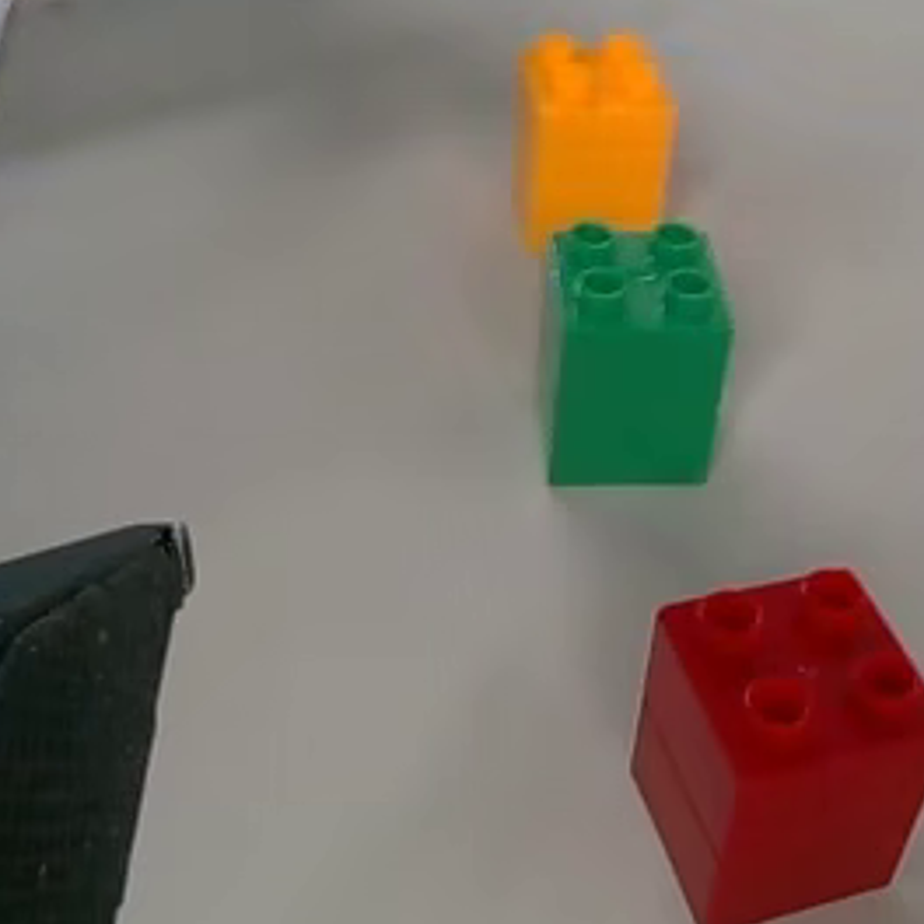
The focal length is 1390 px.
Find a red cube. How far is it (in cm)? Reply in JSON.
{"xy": [792, 740], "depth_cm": 17.9}
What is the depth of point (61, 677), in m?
0.079
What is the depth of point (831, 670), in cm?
19.0
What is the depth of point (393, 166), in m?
0.353
